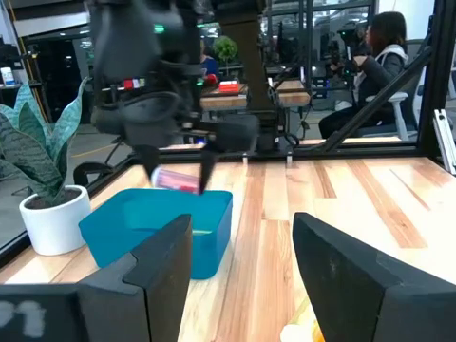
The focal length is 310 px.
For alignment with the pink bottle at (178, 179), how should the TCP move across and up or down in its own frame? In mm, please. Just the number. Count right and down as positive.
(-64, 89)
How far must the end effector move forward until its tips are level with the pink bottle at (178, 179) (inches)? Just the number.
11.1
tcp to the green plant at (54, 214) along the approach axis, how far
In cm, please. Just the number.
29.2
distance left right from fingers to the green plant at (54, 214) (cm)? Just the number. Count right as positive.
-24.3
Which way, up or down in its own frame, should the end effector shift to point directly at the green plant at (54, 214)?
down
